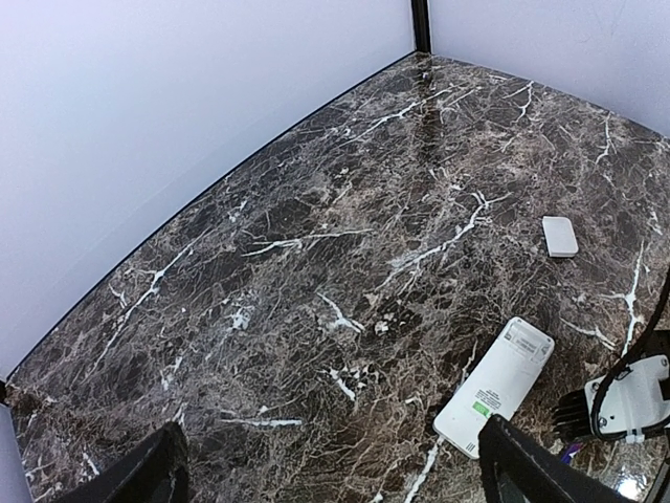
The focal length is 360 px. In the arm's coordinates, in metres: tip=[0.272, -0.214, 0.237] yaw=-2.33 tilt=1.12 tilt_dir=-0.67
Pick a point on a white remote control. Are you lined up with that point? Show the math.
White remote control: pixel (506, 374)
Going straight down, the gripper lands at: (381, 482)
Error right in the image ≈ 0.120 m
Error up in the image ≈ 0.078 m
Image right, in the arm's axes = (cos(yaw), sin(yaw)) = (cos(-2.33), sin(-2.33)) = (-0.688, -0.725)
Image up, in the arm's axes = (-sin(yaw), cos(yaw)) = (0.725, -0.688)
Move = error right × image right + error up × image up = 0.120 × (-0.688, -0.725) + 0.078 × (0.725, -0.688) = (-0.026, -0.141) m
Goal = tip + move = (0.272, -0.214) + (-0.026, -0.141) = (0.246, -0.355) m
Distance to move = √((-0.026)² + (-0.141)²) = 0.143 m
Lined up (within 0.02 m)? 0.143 ≥ 0.02, so no
